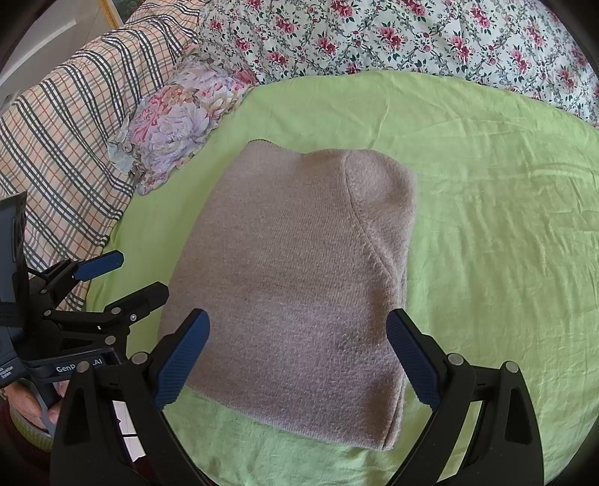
Q: Measure the straight-line distance from the point at (x=185, y=280) to the point at (x=290, y=120). Give it in centimetres.
A: Just about 35 centimetres.
Q: Which is farther out, the point at (x=293, y=337) or the point at (x=290, y=120)?
A: That's the point at (x=290, y=120).
Q: What depth does the camera see the point at (x=185, y=280) at? Give it in centimetres.
A: Maybe 19 centimetres.
Q: Checking: how far is the point at (x=231, y=294) from my camera right now? Give it in centimetres.
A: The depth is 18 centimetres.
